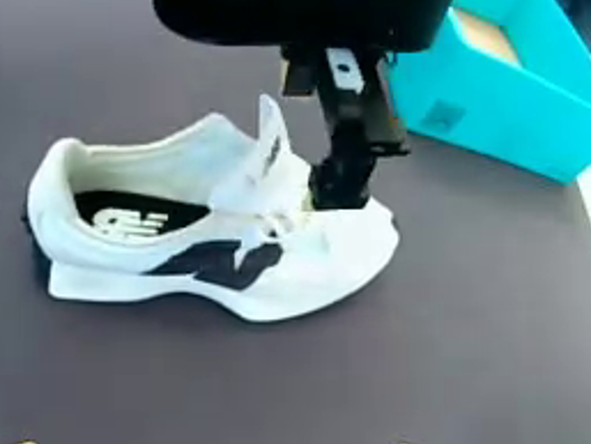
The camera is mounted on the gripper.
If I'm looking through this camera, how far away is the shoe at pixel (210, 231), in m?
Around 0.302 meters.
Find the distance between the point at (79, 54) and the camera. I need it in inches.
Estimated at 18.2 inches.
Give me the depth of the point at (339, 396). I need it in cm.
Its depth is about 36.9 centimeters.
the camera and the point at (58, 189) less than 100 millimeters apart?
No
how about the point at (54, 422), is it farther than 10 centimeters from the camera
Yes
